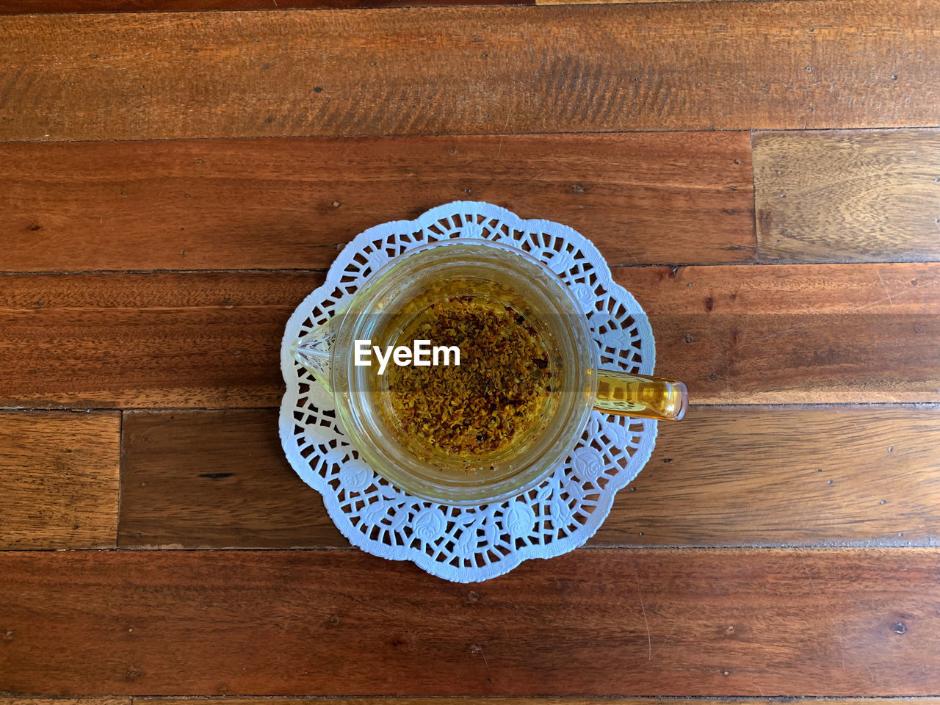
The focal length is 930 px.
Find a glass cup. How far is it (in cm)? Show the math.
Location: (493, 285)
Endpoints: (291, 346), (685, 398)
Size in the image = √((685 - 291)² + (398 - 346)²) = 397 px
Physical size ≈ 16.7 cm
Distance from the camera = focal length × physical size / size in the image = 930 × 16.7 / 397 = 39.1 cm
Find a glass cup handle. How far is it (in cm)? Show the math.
Location: (640, 396)
Endpoints: (597, 388), (688, 403)
Size in the image = √((688 - 597)² + (403 - 388)²) = 92 px
Physical size ≈ 3.7 cm
Distance from the camera = focal length × physical size / size in the image = 930 × 3.7 / 92 = 37.4 cm
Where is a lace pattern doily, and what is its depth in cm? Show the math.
Location: (490, 523)
Endpoints: (389, 557), (576, 232)
Size in the image = √((576 - 389)² + (557 - 232)²) = 375 px
Physical size ≈ 17.6 cm
Distance from the camera = focal length × physical size / size in the image = 930 × 17.6 / 375 = 43.6 cm
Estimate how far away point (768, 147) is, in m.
0.47
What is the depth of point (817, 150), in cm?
47.1
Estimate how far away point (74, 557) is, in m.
0.46
